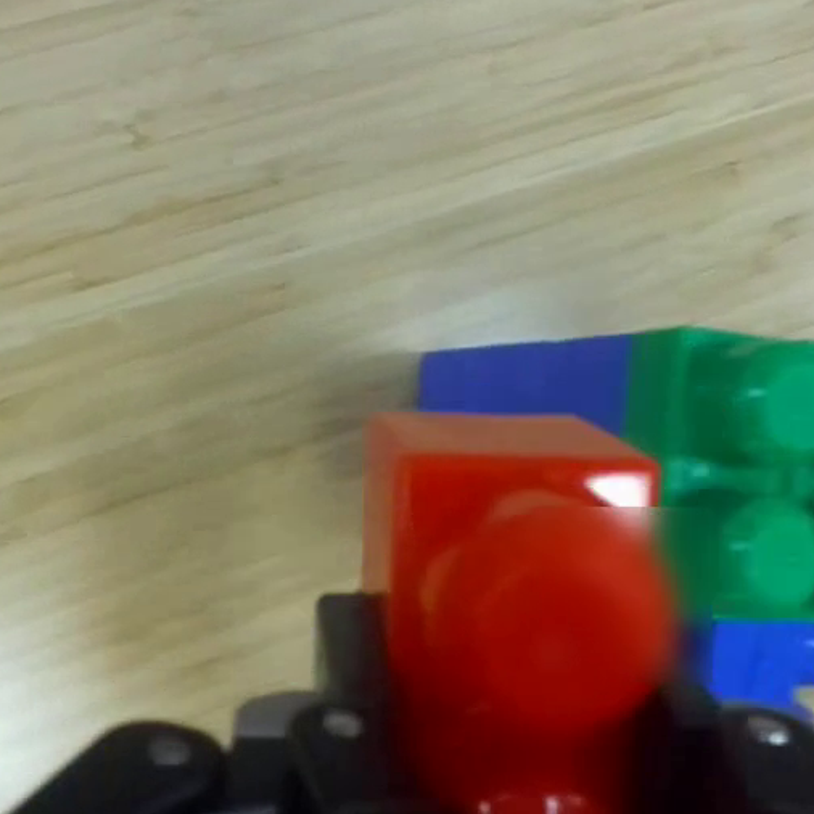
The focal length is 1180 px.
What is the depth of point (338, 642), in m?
0.150
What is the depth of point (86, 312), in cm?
33.1
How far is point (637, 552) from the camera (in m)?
0.135
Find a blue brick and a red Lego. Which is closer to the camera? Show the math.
Blue brick: pixel (523, 377), depth ≈ 30.7 cm
Red Lego: pixel (510, 549), depth ≈ 13.3 cm
Compare the depths: 13.3 < 30.7
Closer: red Lego
